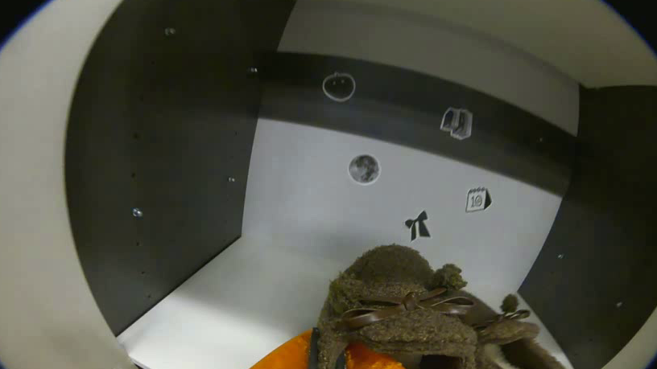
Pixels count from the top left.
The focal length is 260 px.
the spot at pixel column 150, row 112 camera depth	0.159 m
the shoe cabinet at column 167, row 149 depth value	0.194 m
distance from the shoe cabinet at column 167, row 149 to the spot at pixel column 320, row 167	0.199 m
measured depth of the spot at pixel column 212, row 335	0.157 m
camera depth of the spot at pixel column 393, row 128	0.313 m
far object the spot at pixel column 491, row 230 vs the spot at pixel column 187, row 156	The spot at pixel column 491, row 230
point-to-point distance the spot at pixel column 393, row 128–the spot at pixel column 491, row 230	0.219 m
